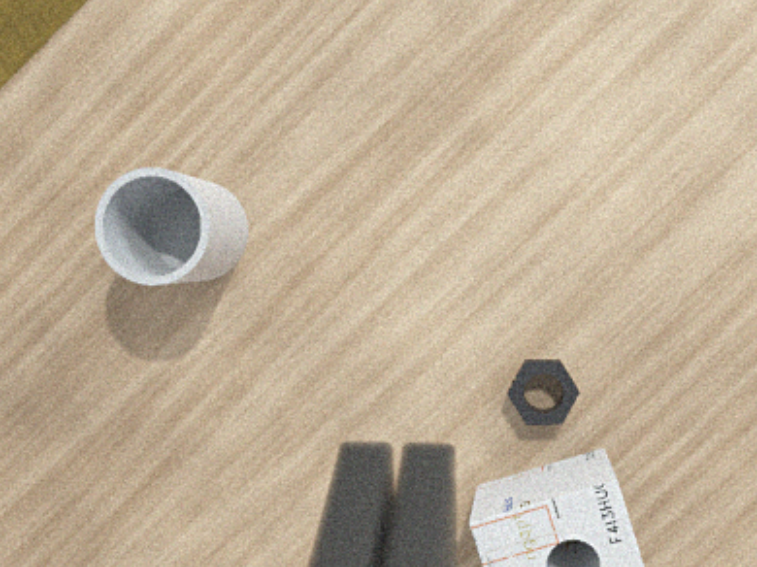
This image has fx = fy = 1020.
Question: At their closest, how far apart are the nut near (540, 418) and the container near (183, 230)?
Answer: 12.6 cm

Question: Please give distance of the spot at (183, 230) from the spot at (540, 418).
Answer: 16.9 cm

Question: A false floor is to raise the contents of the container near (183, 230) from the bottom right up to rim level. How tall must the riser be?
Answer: 4.9 cm

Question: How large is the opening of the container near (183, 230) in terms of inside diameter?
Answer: 3.8 cm

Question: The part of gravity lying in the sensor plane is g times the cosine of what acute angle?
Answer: 82°

